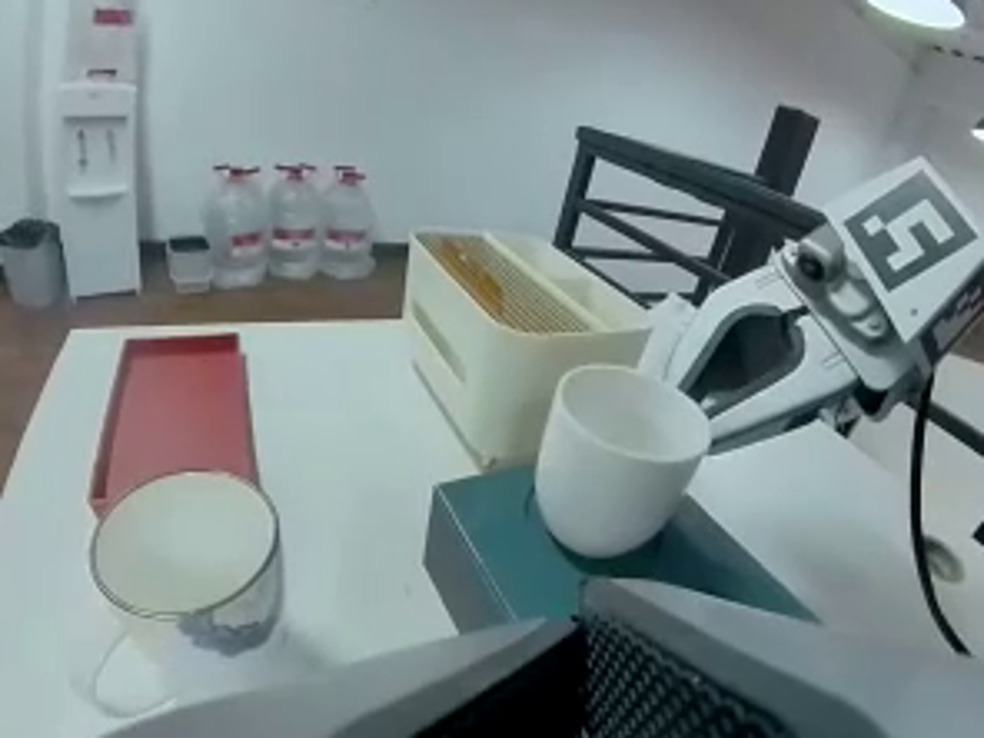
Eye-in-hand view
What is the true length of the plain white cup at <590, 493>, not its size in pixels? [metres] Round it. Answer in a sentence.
The true length of the plain white cup at <590, 493>, not its pixel size, is 0.10 m.
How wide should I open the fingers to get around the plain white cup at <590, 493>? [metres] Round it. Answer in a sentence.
To fit around the plain white cup at <590, 493>, the fingers should spread 0.07 m.
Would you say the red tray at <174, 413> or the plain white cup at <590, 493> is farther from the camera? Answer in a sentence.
In terms of distance to the camera, between the red tray at <174, 413> and the plain white cup at <590, 493> the larger belongs to the red tray.
